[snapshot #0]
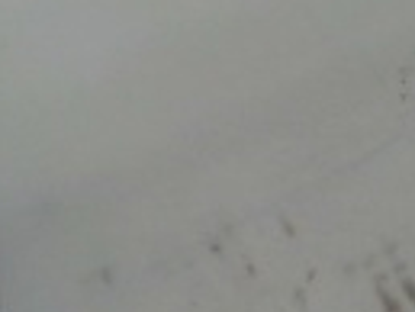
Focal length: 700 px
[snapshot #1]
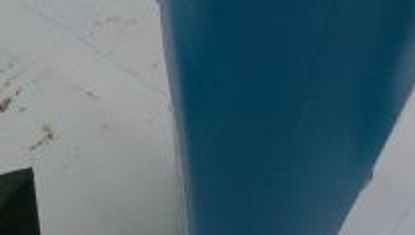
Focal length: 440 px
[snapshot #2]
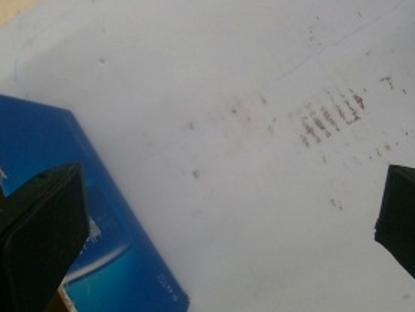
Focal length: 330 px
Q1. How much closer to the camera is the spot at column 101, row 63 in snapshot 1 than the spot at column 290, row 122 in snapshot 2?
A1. 8.5cm

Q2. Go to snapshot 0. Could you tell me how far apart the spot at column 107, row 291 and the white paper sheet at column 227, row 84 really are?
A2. 10.1cm

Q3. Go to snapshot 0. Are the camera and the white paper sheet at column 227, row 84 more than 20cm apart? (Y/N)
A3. Y

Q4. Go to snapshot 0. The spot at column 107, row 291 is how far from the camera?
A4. 28.8cm

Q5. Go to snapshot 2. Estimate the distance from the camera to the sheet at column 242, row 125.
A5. 33.8cm

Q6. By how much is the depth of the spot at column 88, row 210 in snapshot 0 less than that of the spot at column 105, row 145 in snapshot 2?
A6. 5.5cm

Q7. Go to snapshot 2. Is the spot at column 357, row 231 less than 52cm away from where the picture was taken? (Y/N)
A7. Y

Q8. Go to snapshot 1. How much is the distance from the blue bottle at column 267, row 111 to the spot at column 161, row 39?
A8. 20.1cm

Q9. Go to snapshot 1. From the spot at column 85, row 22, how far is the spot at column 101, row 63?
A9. 3.7cm

